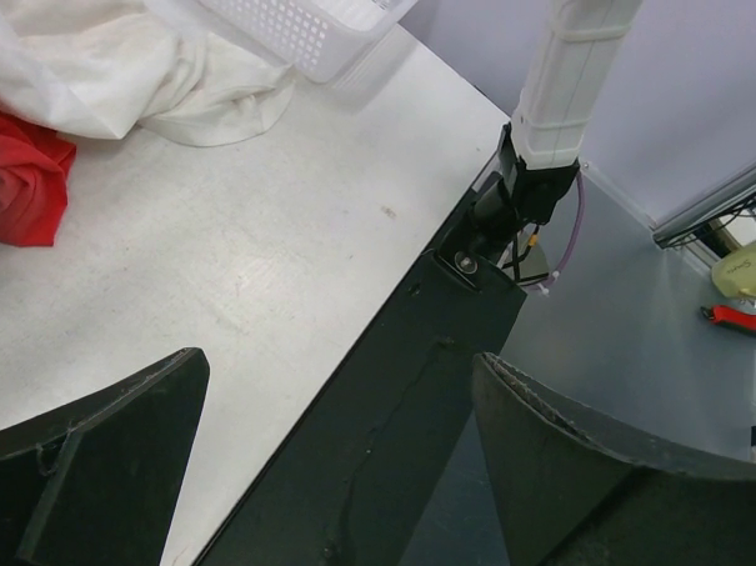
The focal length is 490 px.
The cloth at (x=79, y=68), relative to the gripper: left side or right side?
[A] left
[B] right
=> A
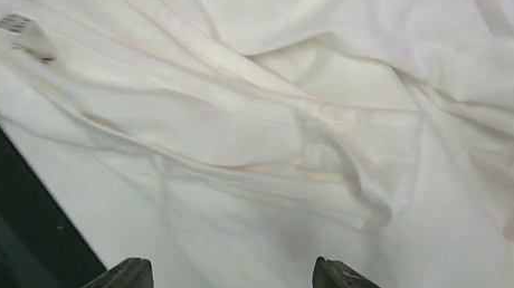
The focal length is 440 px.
The fabric at (x=373, y=105), relative to the gripper: left side or right side?
[A] left
[B] right
=> B
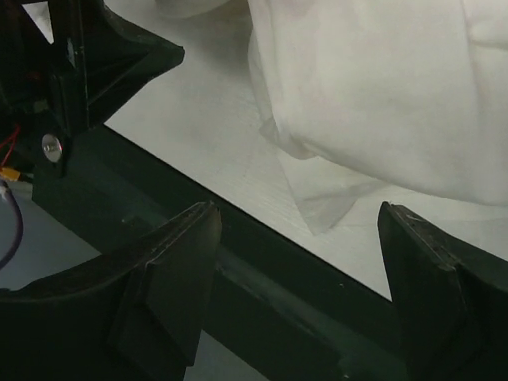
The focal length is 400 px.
The cloth at (x=435, y=58), relative to the gripper: left side or right side?
[A] left
[B] right
=> B
